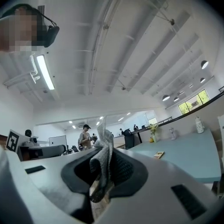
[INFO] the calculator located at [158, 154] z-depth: 18.9 in
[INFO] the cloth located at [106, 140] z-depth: 3.5 in
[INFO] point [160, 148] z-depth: 24.9 in
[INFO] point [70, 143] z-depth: 185.1 in
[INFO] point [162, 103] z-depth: 210.1 in
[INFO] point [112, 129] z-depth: 190.2 in
